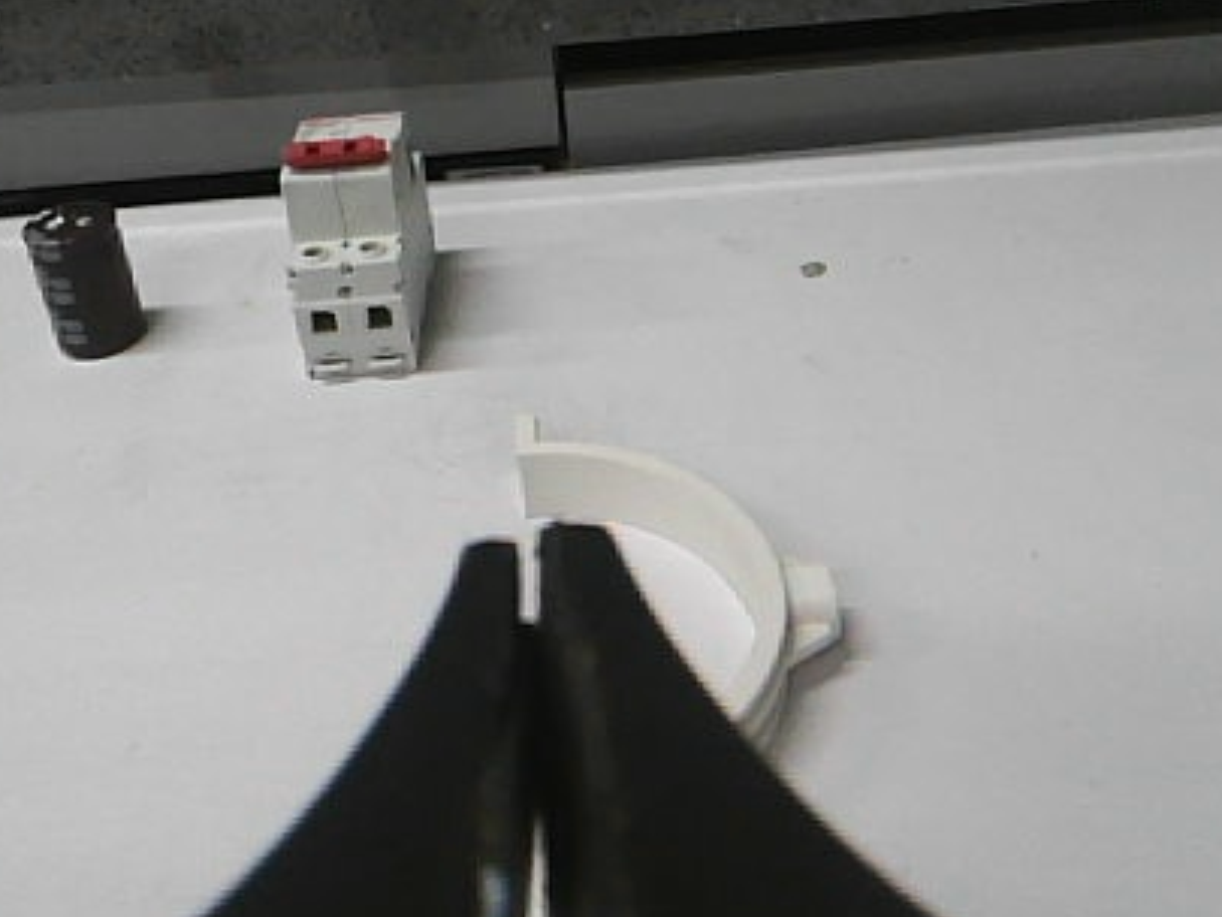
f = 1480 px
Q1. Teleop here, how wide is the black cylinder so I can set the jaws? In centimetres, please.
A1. 2.8

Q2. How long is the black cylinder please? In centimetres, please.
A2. 5.1

